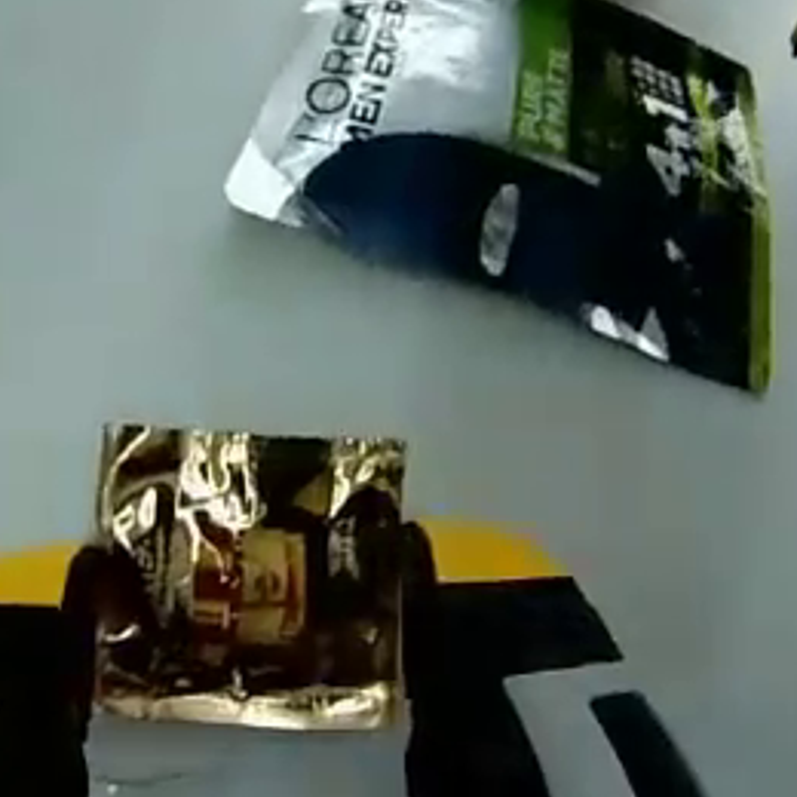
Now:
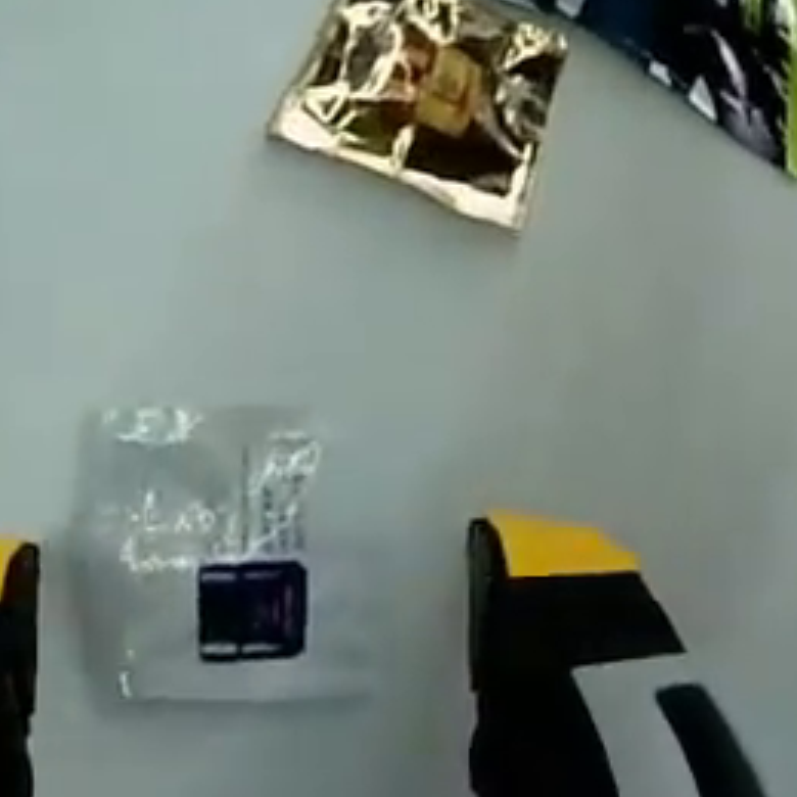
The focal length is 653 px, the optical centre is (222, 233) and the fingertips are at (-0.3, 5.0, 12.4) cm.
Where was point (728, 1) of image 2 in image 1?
[681, 188]
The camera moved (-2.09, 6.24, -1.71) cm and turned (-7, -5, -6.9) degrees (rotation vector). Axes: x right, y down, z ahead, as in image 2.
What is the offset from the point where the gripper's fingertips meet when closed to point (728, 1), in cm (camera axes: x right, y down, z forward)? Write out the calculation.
Match in image 1: (681, 188)
Lens distortion: too large to triangulate
Estimated depth ≈ 15.6 cm
Right of the camera ≈ 16.7 cm
Down from the camera ≈ -7.6 cm
From the fingertips = (right, down, depth) − fingertips = (16.7, -7.6, 15.6) − (-0.3, 5.0, 12.4) = (17.0, -12.6, 3.2) cm
Between the fingers? no
